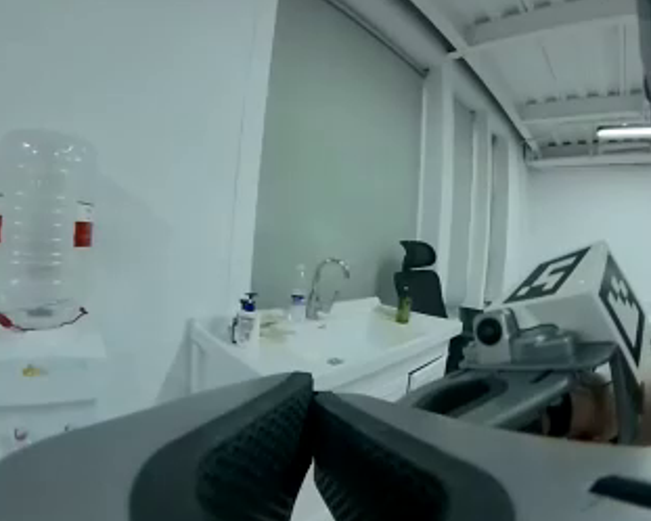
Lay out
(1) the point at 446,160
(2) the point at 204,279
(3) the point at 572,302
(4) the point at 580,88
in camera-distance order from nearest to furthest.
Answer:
(3) the point at 572,302
(2) the point at 204,279
(1) the point at 446,160
(4) the point at 580,88

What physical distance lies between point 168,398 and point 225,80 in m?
1.178

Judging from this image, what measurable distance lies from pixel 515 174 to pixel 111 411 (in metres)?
4.858

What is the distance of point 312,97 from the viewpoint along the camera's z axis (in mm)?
1530

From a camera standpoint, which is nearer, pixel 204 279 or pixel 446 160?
pixel 204 279

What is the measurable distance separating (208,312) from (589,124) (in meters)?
5.183

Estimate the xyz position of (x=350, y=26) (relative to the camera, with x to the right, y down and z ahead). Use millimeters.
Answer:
(173, -1495, 1710)

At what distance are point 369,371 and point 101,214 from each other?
0.918m

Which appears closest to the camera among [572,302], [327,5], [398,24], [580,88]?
[572,302]

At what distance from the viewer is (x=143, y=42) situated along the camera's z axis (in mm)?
805

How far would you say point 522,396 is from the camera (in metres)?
0.128

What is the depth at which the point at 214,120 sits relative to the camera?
1025 millimetres

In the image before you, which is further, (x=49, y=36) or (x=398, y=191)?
(x=398, y=191)

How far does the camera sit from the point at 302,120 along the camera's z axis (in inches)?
58.76

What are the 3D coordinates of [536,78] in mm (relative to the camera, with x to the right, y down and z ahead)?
(2280, -1905, 2707)

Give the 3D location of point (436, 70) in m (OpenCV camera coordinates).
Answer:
(0.957, -1.605, 2.336)

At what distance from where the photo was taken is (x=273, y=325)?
1168mm

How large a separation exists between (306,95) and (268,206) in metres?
0.638

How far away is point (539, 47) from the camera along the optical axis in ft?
7.147

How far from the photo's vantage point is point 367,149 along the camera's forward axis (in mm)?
1903

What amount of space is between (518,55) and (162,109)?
3.131 m

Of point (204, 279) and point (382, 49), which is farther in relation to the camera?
point (382, 49)

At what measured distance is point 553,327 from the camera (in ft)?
0.523
